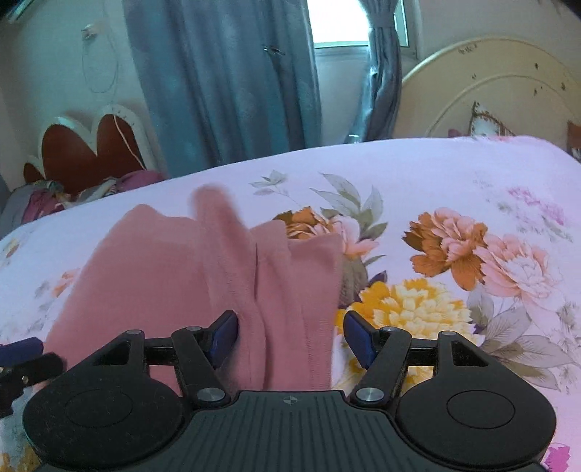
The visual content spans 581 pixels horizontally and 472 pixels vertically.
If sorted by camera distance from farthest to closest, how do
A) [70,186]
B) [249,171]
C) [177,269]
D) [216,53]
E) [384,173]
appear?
[70,186] → [216,53] → [249,171] → [384,173] → [177,269]

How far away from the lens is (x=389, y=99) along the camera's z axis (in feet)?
3.293

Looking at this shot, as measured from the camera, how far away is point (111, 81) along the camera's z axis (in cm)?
108.3

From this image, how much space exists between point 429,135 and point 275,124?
76.3 cm

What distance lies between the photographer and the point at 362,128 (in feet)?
3.620

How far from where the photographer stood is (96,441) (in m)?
0.033

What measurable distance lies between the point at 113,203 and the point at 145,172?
3.465 ft

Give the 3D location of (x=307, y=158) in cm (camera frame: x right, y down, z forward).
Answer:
(3.2, -14.9, 42.9)

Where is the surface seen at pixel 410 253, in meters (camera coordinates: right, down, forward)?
(0.118, 0.005, 0.243)

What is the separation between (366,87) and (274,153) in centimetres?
55.4

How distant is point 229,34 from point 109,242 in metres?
1.149

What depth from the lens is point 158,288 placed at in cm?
19.9

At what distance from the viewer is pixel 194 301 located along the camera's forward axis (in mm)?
187

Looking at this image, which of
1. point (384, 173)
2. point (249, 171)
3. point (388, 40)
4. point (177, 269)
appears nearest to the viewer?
point (177, 269)

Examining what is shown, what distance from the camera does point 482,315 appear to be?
0.172m

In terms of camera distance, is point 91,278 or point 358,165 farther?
point 358,165

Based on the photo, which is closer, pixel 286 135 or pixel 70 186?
pixel 286 135

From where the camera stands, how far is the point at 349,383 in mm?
162

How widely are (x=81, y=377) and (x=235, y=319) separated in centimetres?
8.6

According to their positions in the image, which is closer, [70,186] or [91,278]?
[91,278]

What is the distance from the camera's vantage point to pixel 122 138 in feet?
4.129

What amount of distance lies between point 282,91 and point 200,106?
0.413m

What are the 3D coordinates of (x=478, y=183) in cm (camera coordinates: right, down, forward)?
(27.0, -9.3, 30.8)
